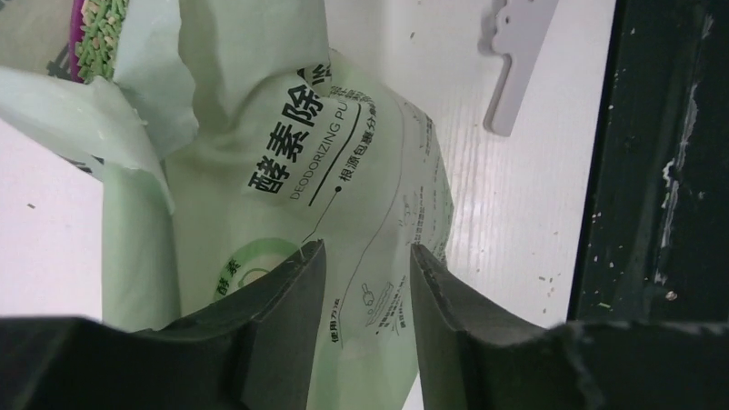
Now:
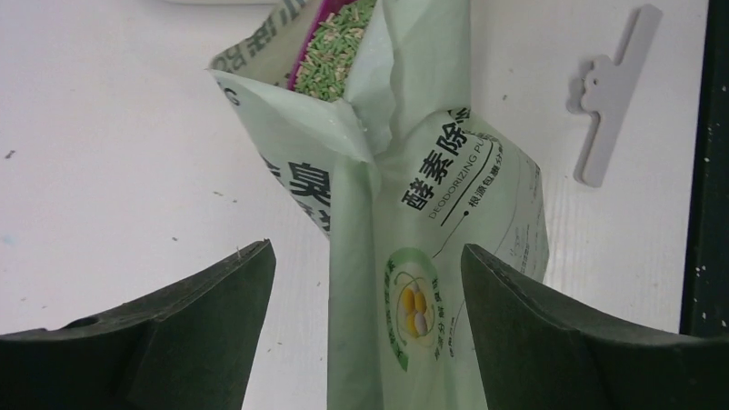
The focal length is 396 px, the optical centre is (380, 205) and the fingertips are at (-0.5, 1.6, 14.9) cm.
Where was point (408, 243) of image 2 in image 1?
[263, 233]
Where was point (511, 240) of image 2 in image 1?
[399, 210]
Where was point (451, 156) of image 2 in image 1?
[304, 128]
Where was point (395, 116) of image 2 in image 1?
[209, 90]
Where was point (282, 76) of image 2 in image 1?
[64, 23]
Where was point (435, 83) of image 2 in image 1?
[266, 37]
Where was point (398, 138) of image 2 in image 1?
[222, 116]
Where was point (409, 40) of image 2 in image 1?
out of view
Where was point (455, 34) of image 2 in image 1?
out of view
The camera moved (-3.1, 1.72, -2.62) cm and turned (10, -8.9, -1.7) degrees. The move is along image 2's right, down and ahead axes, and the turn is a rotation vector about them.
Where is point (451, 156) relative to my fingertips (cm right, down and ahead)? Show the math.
In image 1: (304, 128)
Lens distortion: small
Without the rotation = (304, 128) rotated by (-10, 8.9, 1.7) degrees = (369, 198)
Parallax in x = 369 - 451 = -82 px
Pixels from centre = 369 - 380 = -11 px
Depth = (focal length * move right - pixels from centre * move ahead) / parallax = (396 * (-3.1) - (-11) * (-2.62)) / (-82) = (-1227.6 - 28.82) / (-82) = -1256.42 / (-82) = 15.3 cm
Right of the camera = (x - centre x) * depth / focal length = (451 - 380) * 15.3 / 396 = 2.7 cm
Down from the camera = (y - centre y) * depth / focal length = (156 - 205) * 15.3 / 396 = -1.9 cm
From the fingertips = (right, down, depth) - fingertips = (2.7, -1.9, 15.3) - (-0.5, 1.6, 14.9) = (3.2, -3.5, 0.4) cm
Between the fingers? no
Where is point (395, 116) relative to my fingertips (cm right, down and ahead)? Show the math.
In image 1: (209, 90)
Lens distortion: small
Without the rotation = (209, 90) rotated by (-10, 8.9, 1.7) degrees = (285, 162)
Parallax in x = 285 - 395 = -110 px
Pixels from centre = 285 - 380 = -95 px
Depth = (focal length * move right - pixels from centre * move ahead) / parallax = (396 * (-3.1) - (-95) * (-2.62)) / (-110) = (-1227.6 - 248.9) / (-110) = -1476.5 / (-110) = 13.4 cm
Right of the camera = (x - centre x) * depth / focal length = (395 - 380) * 13.4 / 396 = 0.5 cm
Down from the camera = (y - centre y) * depth / focal length = (116 - 205) * 13.4 / 396 = -3.0 cm
From the fingertips = (right, down, depth) - fingertips = (0.5, -3.0, 13.4) - (-0.5, 1.6, 14.9) = (1.0, -4.6, -1.5) cm
Between the fingers? no
